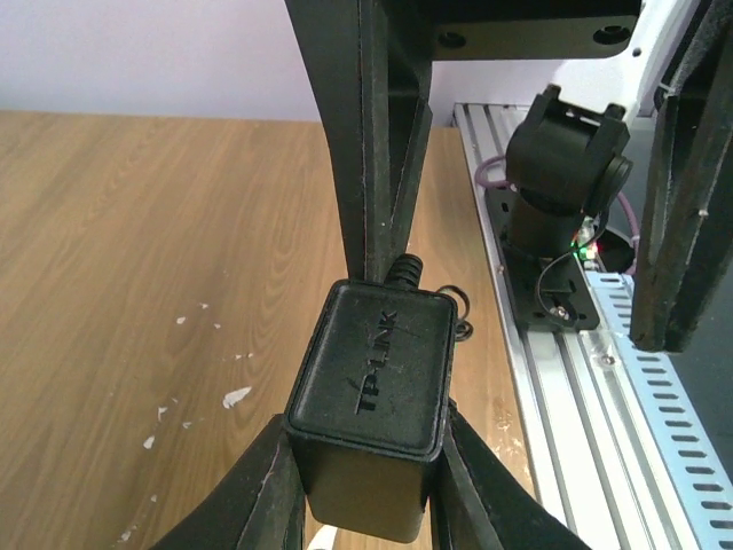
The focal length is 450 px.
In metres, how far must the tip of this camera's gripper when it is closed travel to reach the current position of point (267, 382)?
0.259

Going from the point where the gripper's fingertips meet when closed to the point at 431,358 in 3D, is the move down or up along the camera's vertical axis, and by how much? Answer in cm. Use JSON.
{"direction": "up", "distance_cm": 2.0}

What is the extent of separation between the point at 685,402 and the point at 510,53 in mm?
327

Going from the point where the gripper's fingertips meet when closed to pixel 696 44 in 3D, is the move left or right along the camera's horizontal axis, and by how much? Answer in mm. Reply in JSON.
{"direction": "right", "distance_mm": 74}

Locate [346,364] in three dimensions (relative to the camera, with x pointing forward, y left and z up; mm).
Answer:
(80, 3, -15)

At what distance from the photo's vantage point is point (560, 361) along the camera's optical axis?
1.181 ft

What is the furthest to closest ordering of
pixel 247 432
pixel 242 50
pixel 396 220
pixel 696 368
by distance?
pixel 242 50 > pixel 696 368 > pixel 247 432 > pixel 396 220

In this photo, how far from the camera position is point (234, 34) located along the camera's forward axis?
0.579m

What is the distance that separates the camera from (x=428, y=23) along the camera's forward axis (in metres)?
0.120

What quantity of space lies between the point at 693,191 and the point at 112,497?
33.3 cm

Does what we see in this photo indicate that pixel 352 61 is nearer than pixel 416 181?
Yes

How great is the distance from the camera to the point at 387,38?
0.098m

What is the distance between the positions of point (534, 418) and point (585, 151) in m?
0.197

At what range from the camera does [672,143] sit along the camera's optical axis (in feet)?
0.334

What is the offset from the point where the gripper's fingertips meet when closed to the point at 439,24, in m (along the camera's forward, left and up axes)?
(0.024, -0.019, 0.103)

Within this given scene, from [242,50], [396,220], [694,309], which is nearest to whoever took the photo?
[694,309]

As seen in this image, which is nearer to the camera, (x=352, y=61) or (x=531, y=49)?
(x=352, y=61)

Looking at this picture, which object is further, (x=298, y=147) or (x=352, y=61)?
(x=298, y=147)

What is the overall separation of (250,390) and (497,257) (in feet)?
0.849

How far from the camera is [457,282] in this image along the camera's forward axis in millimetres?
415

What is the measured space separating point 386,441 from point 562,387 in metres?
0.317

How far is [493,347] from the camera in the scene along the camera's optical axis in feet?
1.200

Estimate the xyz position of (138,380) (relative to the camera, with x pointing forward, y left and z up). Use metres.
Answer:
(0.337, 0.171, -0.076)

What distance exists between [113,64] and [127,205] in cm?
27.0

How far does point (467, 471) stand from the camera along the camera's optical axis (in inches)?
2.66

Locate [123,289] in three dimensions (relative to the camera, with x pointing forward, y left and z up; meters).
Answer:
(0.399, 0.216, -0.009)

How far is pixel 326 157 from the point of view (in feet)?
1.820
